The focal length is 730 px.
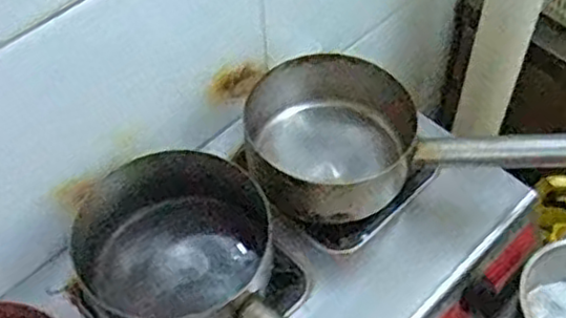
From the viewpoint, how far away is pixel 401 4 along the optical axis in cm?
107.0

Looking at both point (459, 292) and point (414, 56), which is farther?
point (414, 56)

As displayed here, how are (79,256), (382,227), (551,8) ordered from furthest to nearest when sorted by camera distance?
(551,8) → (382,227) → (79,256)

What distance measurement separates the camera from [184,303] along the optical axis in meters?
0.716

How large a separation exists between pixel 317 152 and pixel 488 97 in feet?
1.324

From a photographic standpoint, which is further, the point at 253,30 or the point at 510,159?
the point at 253,30

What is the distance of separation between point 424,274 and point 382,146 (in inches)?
5.78

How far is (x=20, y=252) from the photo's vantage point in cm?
72.0

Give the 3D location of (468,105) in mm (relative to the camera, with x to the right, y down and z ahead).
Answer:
(292, -84, 1127)

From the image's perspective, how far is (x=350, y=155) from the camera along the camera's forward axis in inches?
32.00

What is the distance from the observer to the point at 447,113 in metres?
1.229

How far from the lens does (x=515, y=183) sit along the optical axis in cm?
79.5

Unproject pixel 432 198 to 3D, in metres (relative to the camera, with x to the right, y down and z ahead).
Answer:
(0.162, 0.043, 0.779)

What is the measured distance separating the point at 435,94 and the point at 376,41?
16.5cm

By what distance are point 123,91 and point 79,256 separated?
0.171 metres

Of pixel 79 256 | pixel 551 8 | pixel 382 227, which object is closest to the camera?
pixel 79 256

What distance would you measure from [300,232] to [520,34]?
0.443m

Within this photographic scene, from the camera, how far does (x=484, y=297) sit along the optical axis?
78.1 centimetres

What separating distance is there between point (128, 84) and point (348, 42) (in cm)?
42.9

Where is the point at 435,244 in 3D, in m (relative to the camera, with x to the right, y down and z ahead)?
(0.164, 0.092, 0.775)

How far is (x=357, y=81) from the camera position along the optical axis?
2.584ft

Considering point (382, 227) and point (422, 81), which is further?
point (422, 81)

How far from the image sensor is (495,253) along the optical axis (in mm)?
791
